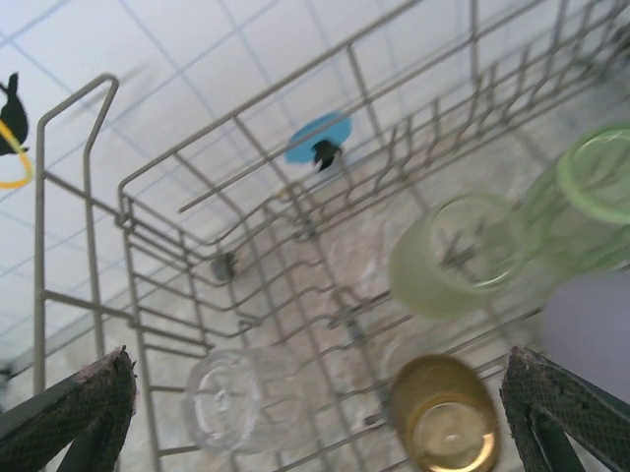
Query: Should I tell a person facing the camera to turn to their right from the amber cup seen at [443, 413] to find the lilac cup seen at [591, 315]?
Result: No
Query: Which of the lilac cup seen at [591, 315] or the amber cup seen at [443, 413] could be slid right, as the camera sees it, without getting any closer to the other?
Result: The lilac cup
